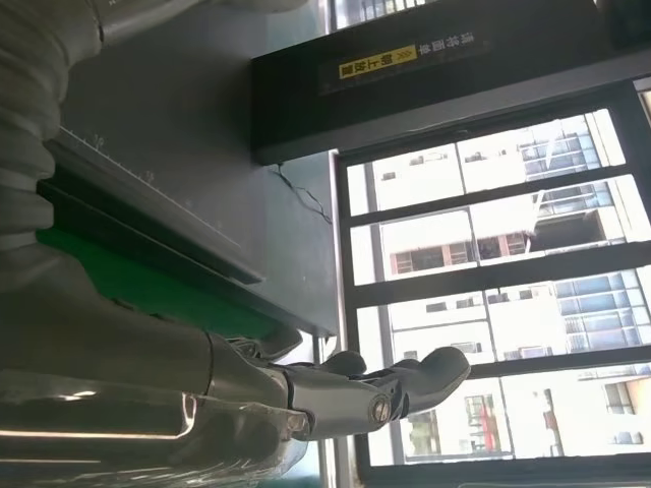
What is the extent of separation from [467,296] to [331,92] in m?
2.567

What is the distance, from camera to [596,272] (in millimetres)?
2502

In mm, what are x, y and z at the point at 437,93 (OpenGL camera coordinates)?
(118, 157, -451)

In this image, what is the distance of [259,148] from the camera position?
1.676ft

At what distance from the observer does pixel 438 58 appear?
461 mm

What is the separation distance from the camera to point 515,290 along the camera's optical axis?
2.707 metres

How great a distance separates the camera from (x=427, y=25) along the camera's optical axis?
0.480 m

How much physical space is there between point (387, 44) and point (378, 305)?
2.710 metres

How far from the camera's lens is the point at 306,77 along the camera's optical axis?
52.1cm

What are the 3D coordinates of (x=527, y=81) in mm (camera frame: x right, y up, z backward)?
(202, 162, -426)

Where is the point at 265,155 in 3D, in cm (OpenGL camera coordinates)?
(-6.8, 10.3, -51.5)

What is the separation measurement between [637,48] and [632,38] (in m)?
0.011

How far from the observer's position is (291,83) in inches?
20.74

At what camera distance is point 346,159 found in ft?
11.401

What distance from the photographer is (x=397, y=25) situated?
0.497m
